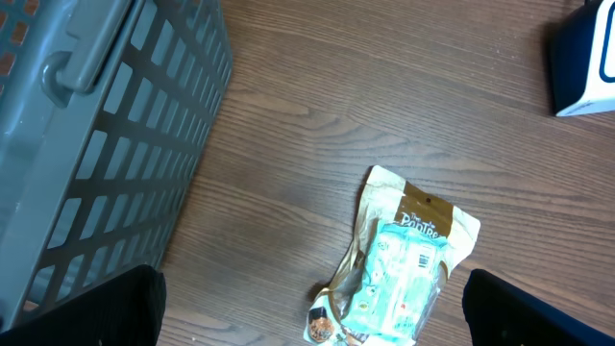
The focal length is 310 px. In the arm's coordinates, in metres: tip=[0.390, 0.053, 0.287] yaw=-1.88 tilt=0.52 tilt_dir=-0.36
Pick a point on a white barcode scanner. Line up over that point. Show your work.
White barcode scanner: at (581, 44)
Where the gripper would land: (300, 216)
Error right in the picture: about 0.308 m
Error up in the picture: about 0.195 m
Picture right, in the arm's axes = (cos(yaw), sin(yaw)) = (cos(-1.88), sin(-1.88)) = (-0.304, -0.953)
Picture up, in the arm's axes = (-sin(yaw), cos(yaw)) = (0.953, -0.304)
Move = error right * picture right + error up * picture up = 0.308 * (-0.304, -0.953) + 0.195 * (0.953, -0.304) = (0.092, -0.353) m
Goal = tip + move = (0.390, 0.053) + (0.092, -0.353) = (0.482, -0.300) m
Length of the move = sqrt(0.092^2 + (-0.353)^2) = 0.365 m
Lined up before the move (within 0.02 m)? 0.365 >= 0.02, so no
